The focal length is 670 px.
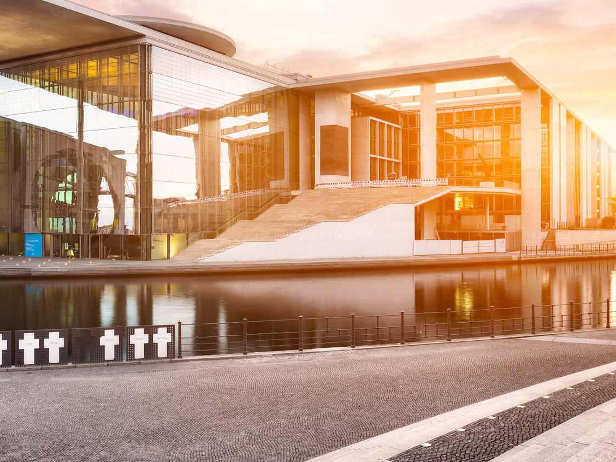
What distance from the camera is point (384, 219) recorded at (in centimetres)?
5014

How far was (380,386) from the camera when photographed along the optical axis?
36.7 ft

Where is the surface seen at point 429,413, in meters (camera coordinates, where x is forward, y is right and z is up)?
(9.50, 1.72, -2.58)

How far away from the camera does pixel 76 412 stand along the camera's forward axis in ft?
32.0

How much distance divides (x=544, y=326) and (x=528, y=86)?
47.4 meters

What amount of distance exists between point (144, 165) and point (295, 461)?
42702 millimetres

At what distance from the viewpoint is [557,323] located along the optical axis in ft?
75.3

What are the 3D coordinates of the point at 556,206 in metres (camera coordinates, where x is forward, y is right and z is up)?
(75.81, 28.30, 2.76)

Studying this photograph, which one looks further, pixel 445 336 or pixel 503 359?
pixel 445 336

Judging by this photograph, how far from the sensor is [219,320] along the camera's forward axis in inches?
926

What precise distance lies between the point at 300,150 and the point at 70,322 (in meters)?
44.3

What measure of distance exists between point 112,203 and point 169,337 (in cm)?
3627

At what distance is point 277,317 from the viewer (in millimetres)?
24437

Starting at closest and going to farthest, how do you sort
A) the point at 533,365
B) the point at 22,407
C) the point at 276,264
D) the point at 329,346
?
the point at 22,407 < the point at 533,365 < the point at 329,346 < the point at 276,264

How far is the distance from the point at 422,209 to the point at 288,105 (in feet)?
53.2

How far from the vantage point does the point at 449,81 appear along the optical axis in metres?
61.5

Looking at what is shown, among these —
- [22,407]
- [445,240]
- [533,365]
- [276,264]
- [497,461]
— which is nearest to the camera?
[497,461]

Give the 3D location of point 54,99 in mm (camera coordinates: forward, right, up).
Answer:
(51301, -19311, 10031)

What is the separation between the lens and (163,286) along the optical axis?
115 ft

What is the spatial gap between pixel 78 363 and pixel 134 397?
389 centimetres

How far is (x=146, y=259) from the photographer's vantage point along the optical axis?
158ft

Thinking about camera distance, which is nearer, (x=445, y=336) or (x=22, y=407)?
(x=22, y=407)
